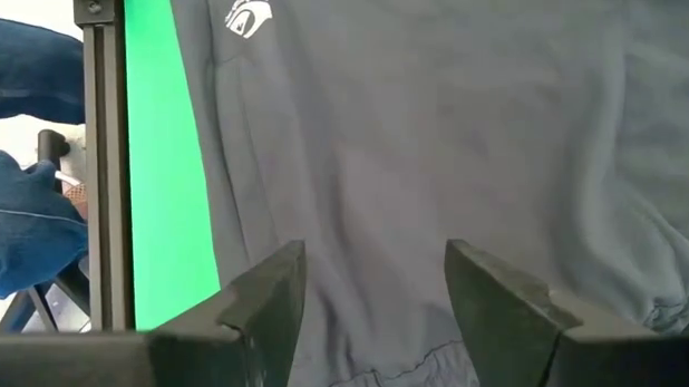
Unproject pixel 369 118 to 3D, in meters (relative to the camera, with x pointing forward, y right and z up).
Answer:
(0.229, 0.016, 0.047)

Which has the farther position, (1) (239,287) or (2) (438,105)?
(2) (438,105)

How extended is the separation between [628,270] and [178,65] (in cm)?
31.0

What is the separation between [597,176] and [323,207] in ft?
0.572

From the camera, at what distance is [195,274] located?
221 millimetres

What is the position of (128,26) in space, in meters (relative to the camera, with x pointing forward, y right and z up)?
(0.233, -0.139, 0.108)

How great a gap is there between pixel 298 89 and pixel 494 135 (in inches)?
5.04

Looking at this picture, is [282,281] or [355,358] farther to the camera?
[355,358]

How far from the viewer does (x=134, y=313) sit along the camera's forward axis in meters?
0.222

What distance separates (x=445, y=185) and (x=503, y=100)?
0.222ft

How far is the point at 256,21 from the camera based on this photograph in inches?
9.15

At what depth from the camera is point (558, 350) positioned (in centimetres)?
6.1

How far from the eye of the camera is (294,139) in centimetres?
22.7

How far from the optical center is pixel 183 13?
233 mm

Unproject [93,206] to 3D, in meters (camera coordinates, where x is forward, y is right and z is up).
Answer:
(0.222, -0.155, -0.008)

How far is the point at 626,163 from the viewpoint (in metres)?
0.228

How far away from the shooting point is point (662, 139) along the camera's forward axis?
23.0cm

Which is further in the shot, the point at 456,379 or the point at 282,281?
the point at 456,379

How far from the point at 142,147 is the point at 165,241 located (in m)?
0.061

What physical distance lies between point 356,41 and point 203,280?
17.9 cm

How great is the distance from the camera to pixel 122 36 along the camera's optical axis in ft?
0.766
